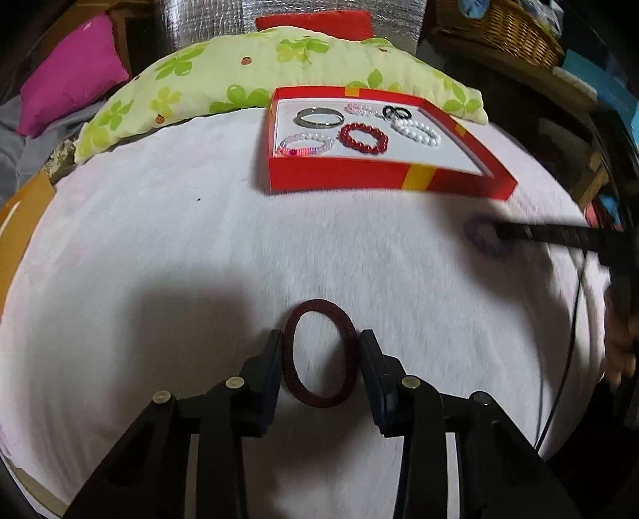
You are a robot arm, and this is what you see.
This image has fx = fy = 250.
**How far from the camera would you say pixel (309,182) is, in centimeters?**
18.7 centimeters

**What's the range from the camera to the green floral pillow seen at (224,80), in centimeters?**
28.0 centimeters

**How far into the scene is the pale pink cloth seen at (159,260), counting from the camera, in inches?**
5.9 inches

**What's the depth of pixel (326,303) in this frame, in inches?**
5.5 inches

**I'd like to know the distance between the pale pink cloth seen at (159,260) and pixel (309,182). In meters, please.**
0.130 meters

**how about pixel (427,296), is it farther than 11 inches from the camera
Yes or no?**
no

